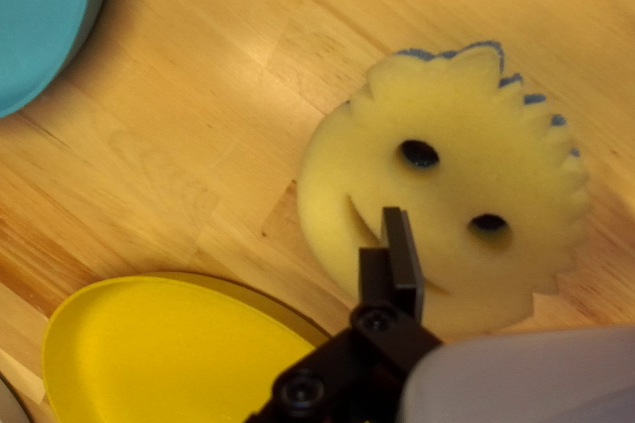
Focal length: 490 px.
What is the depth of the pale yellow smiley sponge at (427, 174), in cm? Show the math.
Physical span ≈ 9.2 cm
Edge pixels: (355, 92), (532, 292)
Apparent span = √((532 − 355)² + (292 − 92)²) = 267 px
Depth = focal length × physical span / apparent span = 490 × 9.2 / 267 = 16.9 cm
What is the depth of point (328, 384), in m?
0.094
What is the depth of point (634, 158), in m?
0.178
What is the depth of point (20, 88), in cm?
24.3
